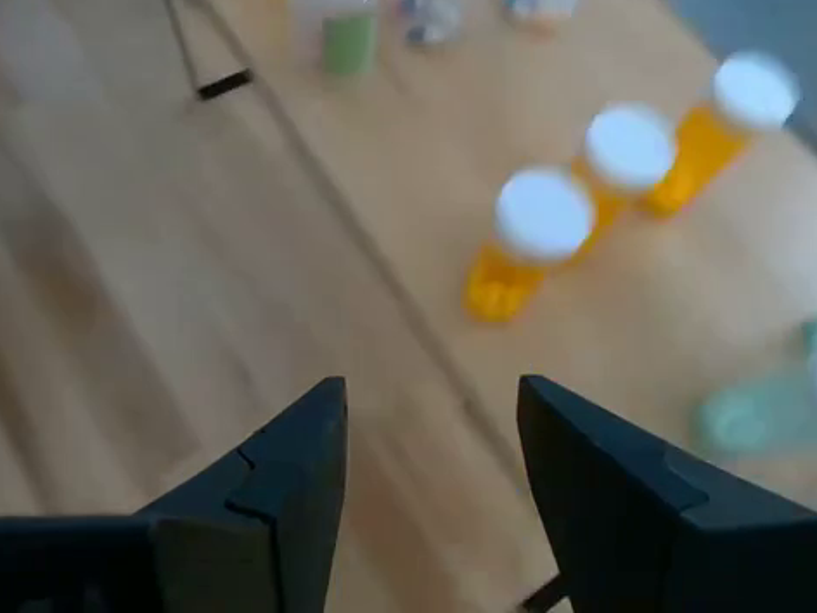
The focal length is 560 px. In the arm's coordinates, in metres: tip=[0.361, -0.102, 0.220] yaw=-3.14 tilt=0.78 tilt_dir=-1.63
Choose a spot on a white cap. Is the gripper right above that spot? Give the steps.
White cap: pixel (544, 206)
Going straight down, the gripper lands at: (383, 496)
Offset right in the image ~ 0.034 m
Offset up in the image ~ 0.059 m
Image right, in the arm's axes = (cos(yaw), sin(yaw)) = (cos(-3.14), sin(-3.14)) = (-1.000, -0.002)
Image up, in the arm's axes = (-sin(yaw), cos(yaw)) = (0.002, -1.000)
Move = offset right * image right + offset up * image up = 0.034 * (-1.000, -0.002) + 0.059 * (0.002, -1.000) = (-0.034, -0.059) m
New position = tip + move = (0.361, -0.102) + (-0.034, -0.059) = (0.327, -0.161) m
Distance to move = sqrt((-0.034)**2 + (-0.059)**2) = 0.068 m
Lined up (within 0.02 m)? 0.068 >= 0.02, so no
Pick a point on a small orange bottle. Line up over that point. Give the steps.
Small orange bottle: pixel (622, 165)
Going straight down, the gripper lands at: (383, 496)
Offset right in the image ~ 0.057 m
Offset up in the image ~ 0.072 m
Image right, in the arm's axes = (cos(yaw), sin(yaw)) = (cos(-3.14), sin(-3.14)) = (-1.000, -0.002)
Image up, in the arm's axes = (-sin(yaw), cos(yaw)) = (0.002, -1.000)
Move = offset right * image right + offset up * image up = 0.057 * (-1.000, -0.002) + 0.072 * (0.002, -1.000) = (-0.057, -0.072) m
New position = tip + move = (0.361, -0.102) + (-0.057, -0.072) = (0.304, -0.174) m
Distance to move = sqrt((-0.057)**2 + (-0.072)**2) = 0.092 m
Lined up already (within 0.02 m)? 0.092 >= 0.02, so no
